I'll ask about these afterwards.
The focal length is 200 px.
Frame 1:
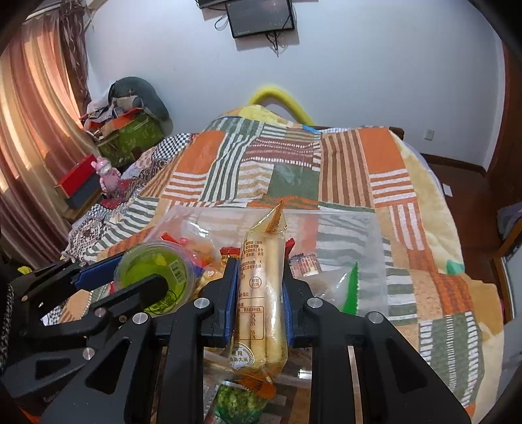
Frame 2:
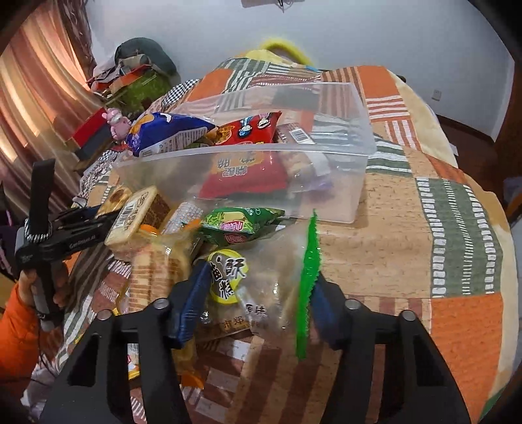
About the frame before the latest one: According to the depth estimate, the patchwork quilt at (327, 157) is 0.468 m from the camera.
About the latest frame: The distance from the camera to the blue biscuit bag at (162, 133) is 0.176 m.
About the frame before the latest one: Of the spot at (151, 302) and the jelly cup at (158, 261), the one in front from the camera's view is the spot at (151, 302).
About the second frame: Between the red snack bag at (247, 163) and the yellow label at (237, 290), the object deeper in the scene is the red snack bag.
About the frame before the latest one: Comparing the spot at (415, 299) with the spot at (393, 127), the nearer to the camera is the spot at (415, 299).
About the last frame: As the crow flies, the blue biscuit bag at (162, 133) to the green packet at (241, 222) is 0.133 m.
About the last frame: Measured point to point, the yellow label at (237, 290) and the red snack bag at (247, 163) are 0.083 m apart.
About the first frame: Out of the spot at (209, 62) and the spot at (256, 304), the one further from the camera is the spot at (209, 62).
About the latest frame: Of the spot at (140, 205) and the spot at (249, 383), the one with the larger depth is the spot at (140, 205).
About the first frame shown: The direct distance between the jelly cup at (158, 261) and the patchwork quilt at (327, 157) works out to 0.458 m.
